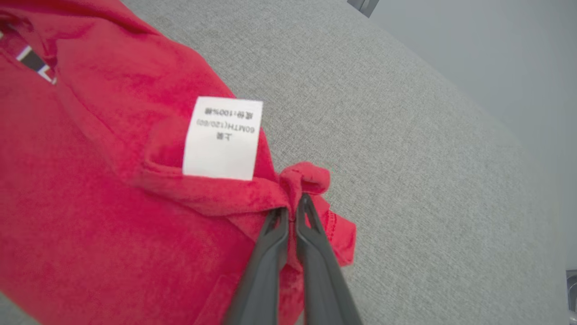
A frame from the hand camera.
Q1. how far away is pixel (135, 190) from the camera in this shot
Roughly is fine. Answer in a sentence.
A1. From the viewpoint of this photo, pixel (135, 190) is 10 cm away.

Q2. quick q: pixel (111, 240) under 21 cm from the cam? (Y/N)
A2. Y.

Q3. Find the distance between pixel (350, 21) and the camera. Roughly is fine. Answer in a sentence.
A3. Pixel (350, 21) is at a depth of 25 cm.

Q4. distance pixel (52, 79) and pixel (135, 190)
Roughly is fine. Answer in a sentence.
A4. The direct distance between pixel (52, 79) and pixel (135, 190) works out to 8 cm.

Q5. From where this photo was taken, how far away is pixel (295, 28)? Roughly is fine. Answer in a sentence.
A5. The depth of pixel (295, 28) is 21 cm.

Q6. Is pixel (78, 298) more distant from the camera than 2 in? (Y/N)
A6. Y.

